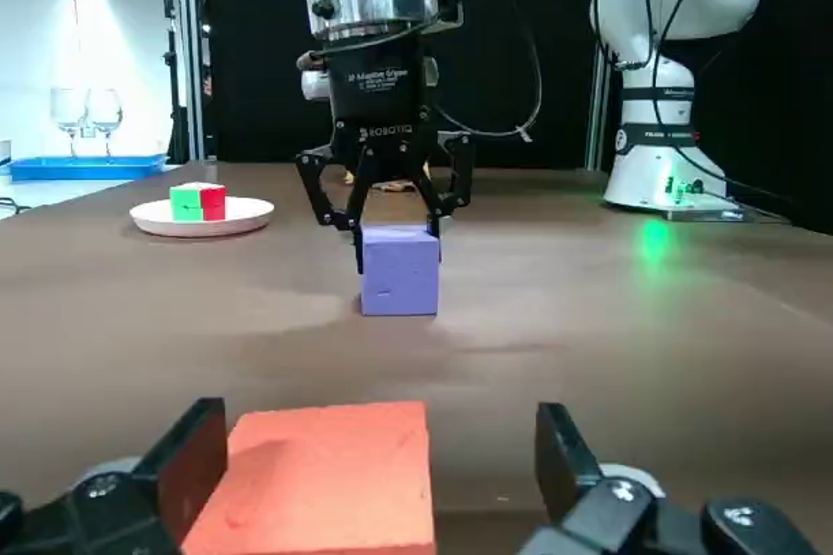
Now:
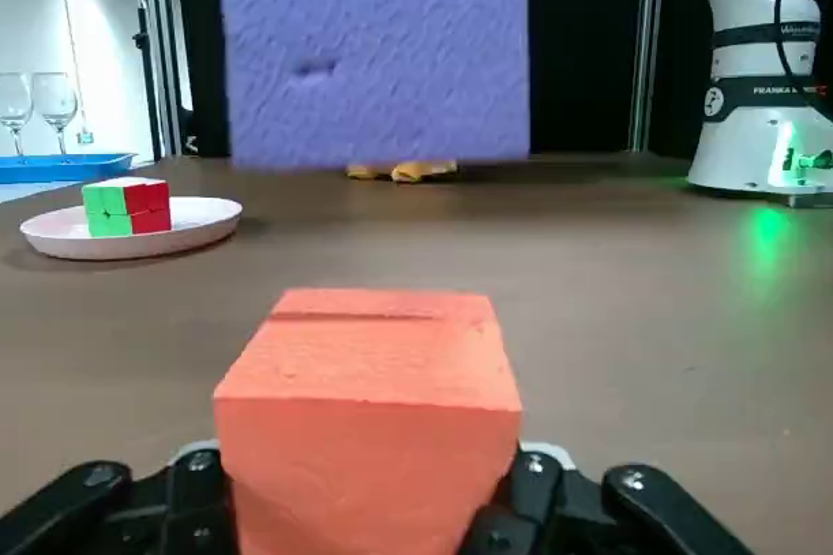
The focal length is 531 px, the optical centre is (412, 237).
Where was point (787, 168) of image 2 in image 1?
[668, 191]
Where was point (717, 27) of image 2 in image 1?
[624, 86]
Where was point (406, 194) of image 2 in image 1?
[392, 199]
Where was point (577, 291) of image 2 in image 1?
[485, 263]
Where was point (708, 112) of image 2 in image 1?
[617, 147]
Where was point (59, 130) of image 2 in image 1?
[106, 135]
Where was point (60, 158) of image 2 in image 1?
[107, 159]
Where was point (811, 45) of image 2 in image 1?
[688, 103]
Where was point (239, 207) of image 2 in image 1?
[272, 206]
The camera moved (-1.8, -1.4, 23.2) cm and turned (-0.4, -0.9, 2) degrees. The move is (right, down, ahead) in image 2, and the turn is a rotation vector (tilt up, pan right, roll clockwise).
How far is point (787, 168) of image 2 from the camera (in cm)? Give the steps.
Match in image 1: (668, 191)
Lens distortion: small
Corrected for the turn = (668, 191) rotated by (0.4, 0.9, -2) degrees = (677, 178)
Shift in x = 677 - 787 = -110 px
Pixels from centre = 677 - 412 = 265 px
Depth = (focal length * move right - pixels from centre * move ahead) / shift = (531 * (-1.8) - 265 * 23.2) / (-110) = (-955.8 - 6148) / (-110) = -7103.8 / (-110) = 64.6 cm
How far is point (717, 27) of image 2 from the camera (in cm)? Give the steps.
Match in image 1: (624, 86)
Lens distortion: small
Corrected for the turn = (624, 86) rotated by (0.4, 0.9, -2) degrees = (629, 73)
Shift in x = 629 - 717 = -88 px
Pixels from centre = 629 - 412 = 217 px
Depth = (focal length * move right - pixels from centre * move ahead) / shift = (531 * (-1.8) - 217 * 23.2) / (-88) = (-955.8 - 5034.4) / (-88) = -5990.2 / (-88) = 68.1 cm
